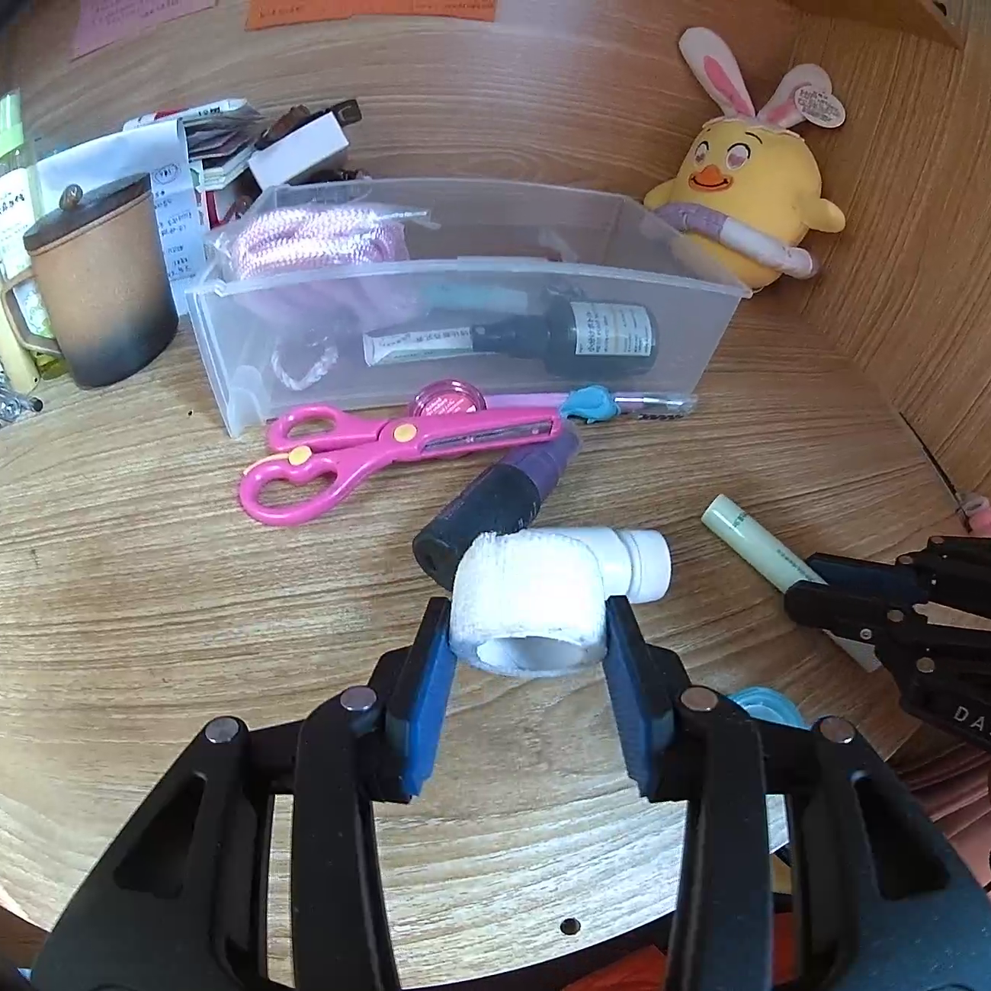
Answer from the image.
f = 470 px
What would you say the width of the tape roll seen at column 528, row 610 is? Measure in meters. I'd put it at 0.035m.
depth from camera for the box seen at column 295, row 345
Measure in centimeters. I'd estimate 16.7cm.
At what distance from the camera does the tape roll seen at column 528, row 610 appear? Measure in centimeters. It's about 9.9cm away.
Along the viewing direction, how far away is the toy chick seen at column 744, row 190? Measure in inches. Looks like 11.8in.
